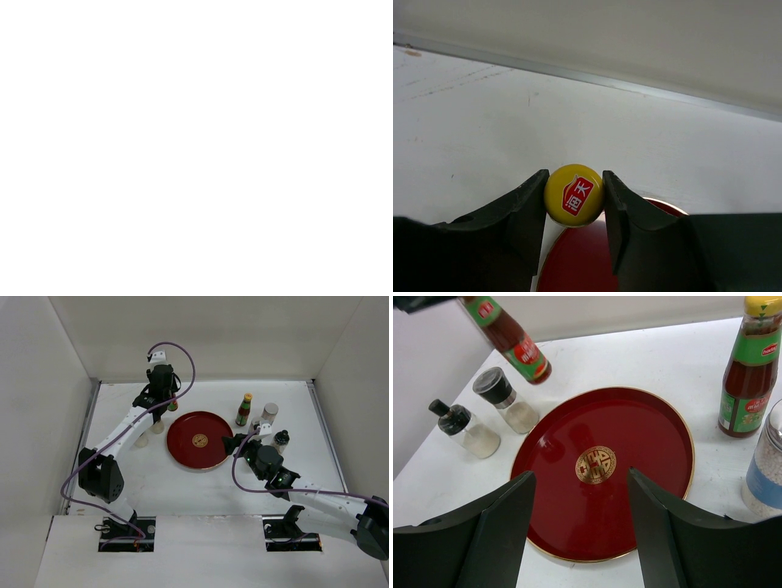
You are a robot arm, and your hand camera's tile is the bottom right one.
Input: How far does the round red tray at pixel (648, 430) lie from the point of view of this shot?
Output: Estimated at 392 mm.
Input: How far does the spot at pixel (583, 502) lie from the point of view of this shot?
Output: Estimated at 365 mm.
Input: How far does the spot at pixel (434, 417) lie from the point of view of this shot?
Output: Estimated at 724 mm.
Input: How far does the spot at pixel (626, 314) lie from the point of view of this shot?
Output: Estimated at 583 mm.
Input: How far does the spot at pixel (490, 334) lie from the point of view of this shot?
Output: Estimated at 338 mm.
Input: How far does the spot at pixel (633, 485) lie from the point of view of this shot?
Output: Estimated at 129 mm.
